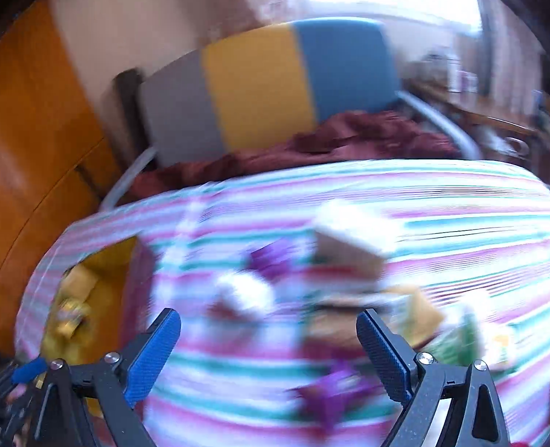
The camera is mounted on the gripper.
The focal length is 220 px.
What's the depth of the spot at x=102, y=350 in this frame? 0.231 m or so.
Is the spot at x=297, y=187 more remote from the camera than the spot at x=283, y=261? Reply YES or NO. YES.
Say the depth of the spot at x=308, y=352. Estimated at 0.193 m.
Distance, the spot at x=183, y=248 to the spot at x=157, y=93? ~0.884 m
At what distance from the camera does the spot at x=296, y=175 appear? It's about 0.408 m away.
